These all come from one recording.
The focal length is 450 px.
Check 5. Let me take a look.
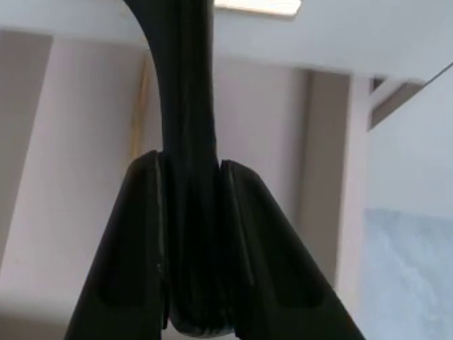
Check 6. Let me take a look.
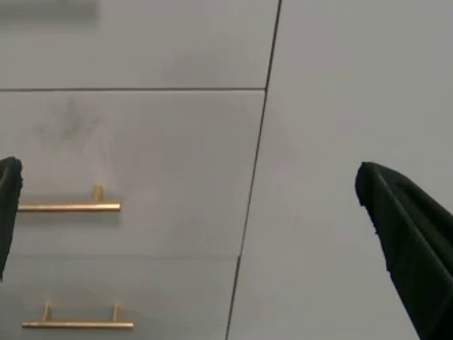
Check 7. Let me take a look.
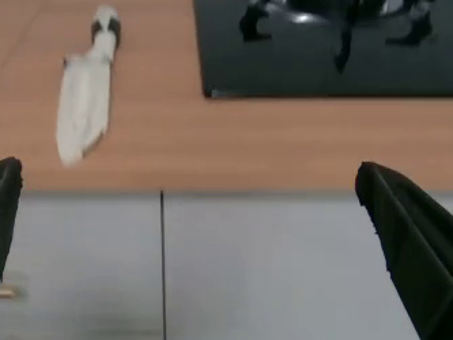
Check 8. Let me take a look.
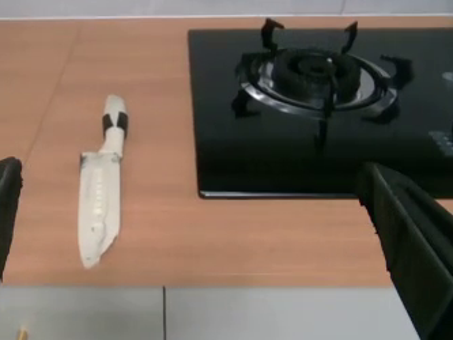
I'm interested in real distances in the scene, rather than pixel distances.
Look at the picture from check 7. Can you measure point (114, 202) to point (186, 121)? approx 0.089 m
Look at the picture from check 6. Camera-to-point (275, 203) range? 0.525 m.
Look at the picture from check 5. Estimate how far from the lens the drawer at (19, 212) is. About 0.486 m.
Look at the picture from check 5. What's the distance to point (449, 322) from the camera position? Depth: 0.893 m.
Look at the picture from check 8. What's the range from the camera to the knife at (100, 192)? It's about 0.408 m away.
